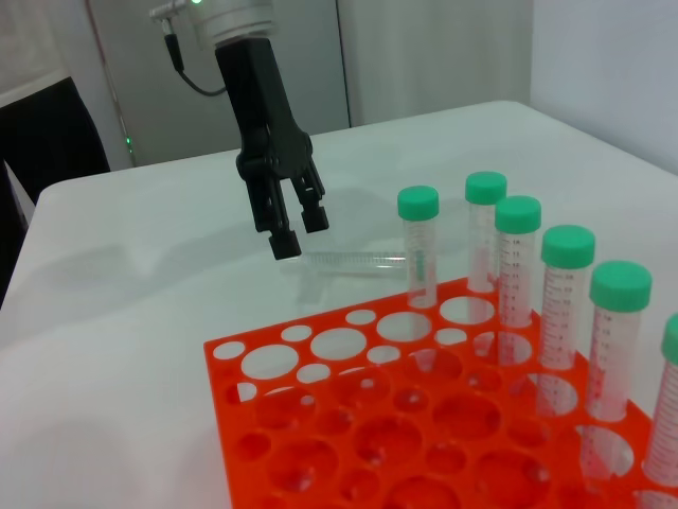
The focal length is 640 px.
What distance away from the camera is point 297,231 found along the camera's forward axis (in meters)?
0.593

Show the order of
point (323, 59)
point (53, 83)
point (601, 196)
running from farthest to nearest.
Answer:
point (323, 59)
point (53, 83)
point (601, 196)

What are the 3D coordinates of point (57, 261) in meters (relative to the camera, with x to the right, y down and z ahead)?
(-0.255, 0.004, 0.572)

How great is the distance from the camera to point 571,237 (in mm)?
265

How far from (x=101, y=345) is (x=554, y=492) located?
32.9 centimetres

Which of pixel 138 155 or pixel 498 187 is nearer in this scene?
pixel 498 187

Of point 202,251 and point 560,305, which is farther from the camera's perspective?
point 202,251

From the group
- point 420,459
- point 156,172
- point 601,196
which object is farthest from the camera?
point 156,172

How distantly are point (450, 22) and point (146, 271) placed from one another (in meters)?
0.959

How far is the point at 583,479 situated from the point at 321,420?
0.357 ft

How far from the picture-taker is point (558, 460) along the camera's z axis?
260 mm

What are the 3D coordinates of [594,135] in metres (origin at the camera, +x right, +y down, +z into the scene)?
(0.297, -0.145, 0.773)

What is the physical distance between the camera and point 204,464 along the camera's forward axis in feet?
1.150

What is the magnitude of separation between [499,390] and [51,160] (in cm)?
115.8

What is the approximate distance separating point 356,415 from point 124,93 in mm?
1937

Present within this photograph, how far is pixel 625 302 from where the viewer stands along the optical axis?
0.763 feet

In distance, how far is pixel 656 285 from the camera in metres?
0.474

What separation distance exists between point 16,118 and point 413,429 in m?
1.125

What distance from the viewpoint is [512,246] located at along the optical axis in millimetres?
296

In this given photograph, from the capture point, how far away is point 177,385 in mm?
410

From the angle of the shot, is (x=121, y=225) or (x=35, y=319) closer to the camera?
(x=35, y=319)

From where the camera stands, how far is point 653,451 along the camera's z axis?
0.768 feet

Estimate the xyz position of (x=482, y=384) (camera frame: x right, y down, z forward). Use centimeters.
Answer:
(6.4, 6.0, 30.1)
